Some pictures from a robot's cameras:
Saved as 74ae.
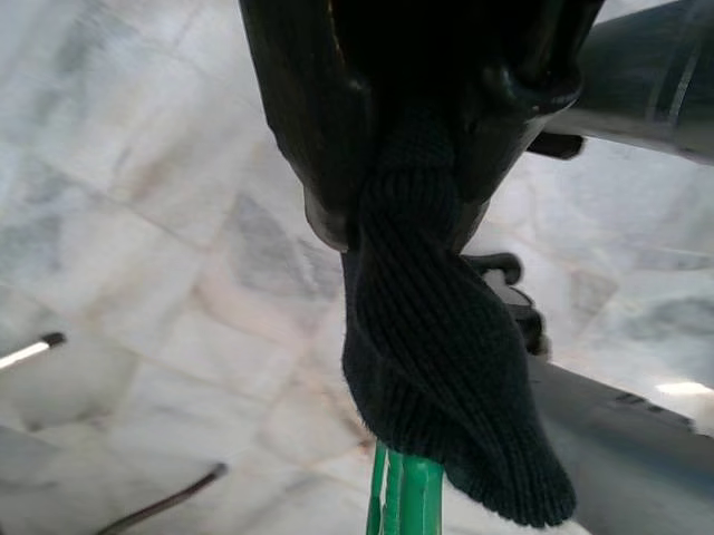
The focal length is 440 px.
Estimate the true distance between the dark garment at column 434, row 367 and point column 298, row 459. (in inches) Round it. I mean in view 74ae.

40

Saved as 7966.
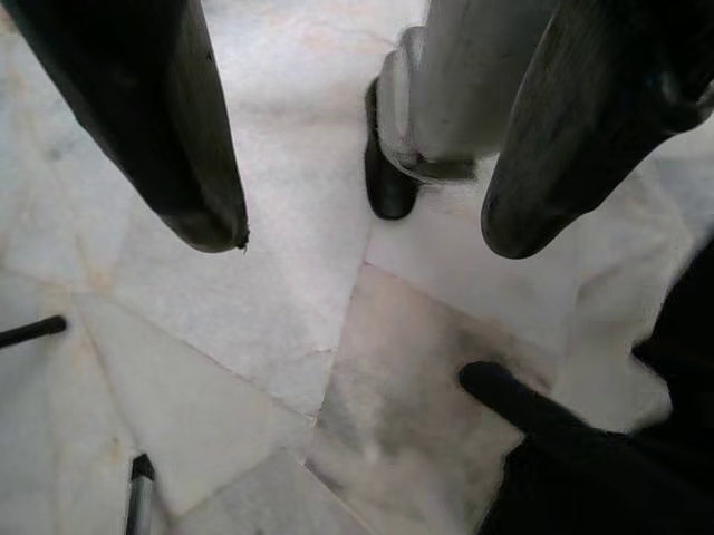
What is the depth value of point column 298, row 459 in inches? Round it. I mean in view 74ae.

39

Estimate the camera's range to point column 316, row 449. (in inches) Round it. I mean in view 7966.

24

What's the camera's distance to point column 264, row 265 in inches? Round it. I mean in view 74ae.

33

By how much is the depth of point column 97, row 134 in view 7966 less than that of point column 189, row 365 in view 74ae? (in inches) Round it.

33

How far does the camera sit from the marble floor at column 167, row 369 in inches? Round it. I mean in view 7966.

24

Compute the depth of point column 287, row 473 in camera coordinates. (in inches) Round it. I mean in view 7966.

24

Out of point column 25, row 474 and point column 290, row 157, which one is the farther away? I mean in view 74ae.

point column 25, row 474

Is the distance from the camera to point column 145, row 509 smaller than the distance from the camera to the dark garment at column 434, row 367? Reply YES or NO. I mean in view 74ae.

NO.

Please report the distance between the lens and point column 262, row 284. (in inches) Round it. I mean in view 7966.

24

